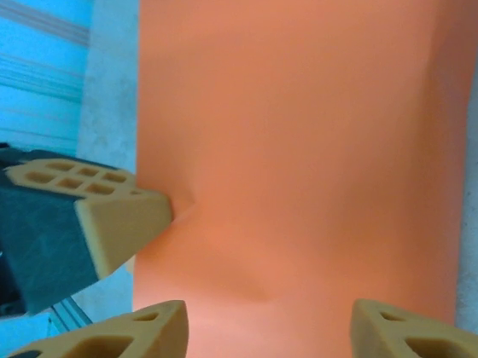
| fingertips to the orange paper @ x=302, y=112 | 3.4in |
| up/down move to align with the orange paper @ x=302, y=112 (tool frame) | 1.5in up |
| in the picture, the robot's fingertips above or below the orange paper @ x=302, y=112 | below |
